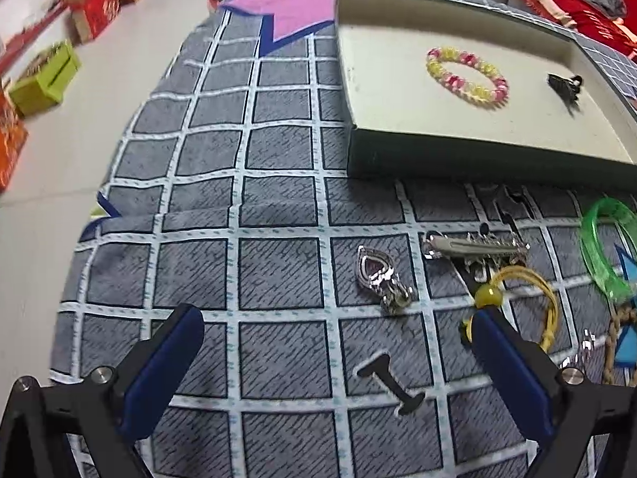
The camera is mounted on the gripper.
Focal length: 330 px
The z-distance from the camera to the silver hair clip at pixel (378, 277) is 14.6 centimetres.
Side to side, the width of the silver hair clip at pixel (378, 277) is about 1.6 centimetres.
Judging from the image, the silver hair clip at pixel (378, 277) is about 3.5 centimetres long.
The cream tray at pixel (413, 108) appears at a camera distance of 21.1 centimetres.
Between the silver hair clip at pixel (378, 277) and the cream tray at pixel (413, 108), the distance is 12.4 centimetres.
